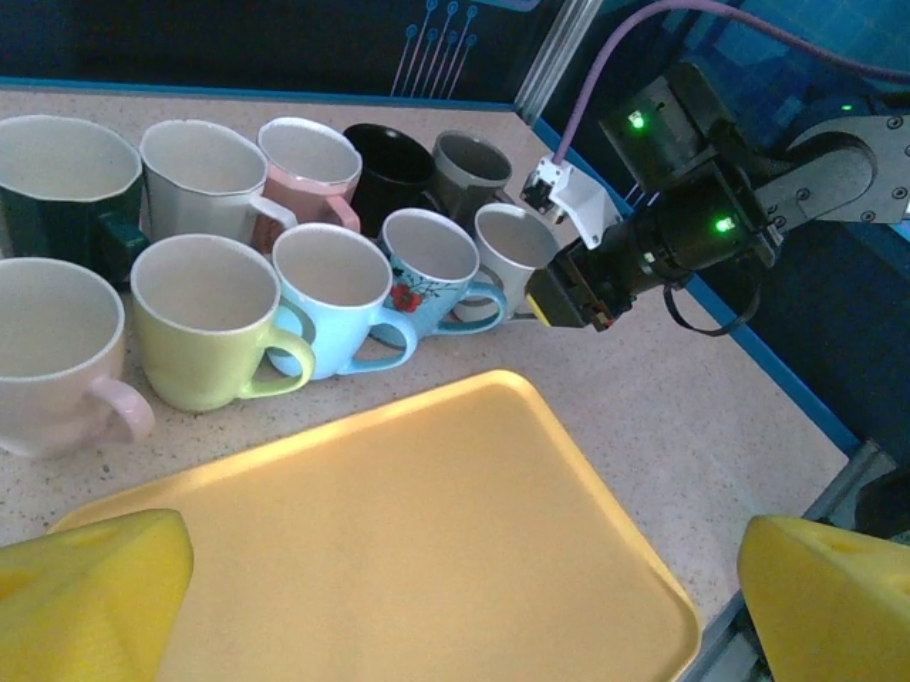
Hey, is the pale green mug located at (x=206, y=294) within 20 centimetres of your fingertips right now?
nope

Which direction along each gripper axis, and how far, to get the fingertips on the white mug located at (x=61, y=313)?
22.2 centimetres left, 5.1 centimetres down, 20.5 centimetres forward

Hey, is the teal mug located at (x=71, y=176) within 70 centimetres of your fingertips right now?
yep

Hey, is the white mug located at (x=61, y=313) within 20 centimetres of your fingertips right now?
nope

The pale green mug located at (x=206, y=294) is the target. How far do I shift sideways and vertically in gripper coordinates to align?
16.7 centimetres left, 6.3 centimetres down

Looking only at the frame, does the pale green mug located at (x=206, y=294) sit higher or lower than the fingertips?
higher

